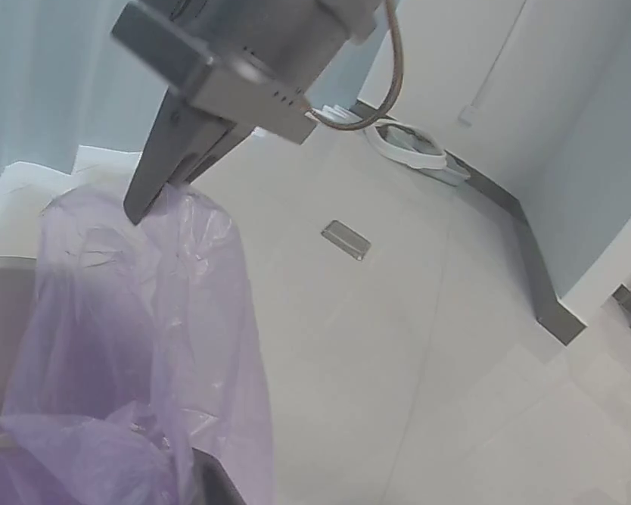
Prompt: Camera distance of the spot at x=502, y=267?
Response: 1.411 m

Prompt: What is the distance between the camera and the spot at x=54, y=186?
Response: 0.634 m

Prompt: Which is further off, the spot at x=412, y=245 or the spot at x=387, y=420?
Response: the spot at x=412, y=245

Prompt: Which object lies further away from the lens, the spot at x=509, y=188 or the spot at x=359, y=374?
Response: the spot at x=509, y=188

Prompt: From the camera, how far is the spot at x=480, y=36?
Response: 1.850 m

